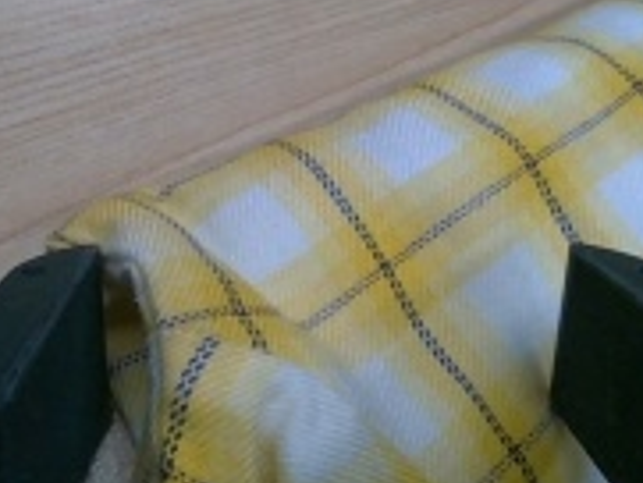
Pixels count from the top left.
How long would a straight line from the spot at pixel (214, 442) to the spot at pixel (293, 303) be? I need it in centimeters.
2.4 centimeters

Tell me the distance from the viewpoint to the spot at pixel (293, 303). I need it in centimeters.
9.8 centimeters.

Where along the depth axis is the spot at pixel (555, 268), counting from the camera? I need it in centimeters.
Looks like 11.2 centimeters.

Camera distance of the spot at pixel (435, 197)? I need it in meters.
The spot at pixel (435, 197) sits about 0.113 meters away.

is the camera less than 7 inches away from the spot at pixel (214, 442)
Yes

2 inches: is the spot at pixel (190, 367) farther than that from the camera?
Yes

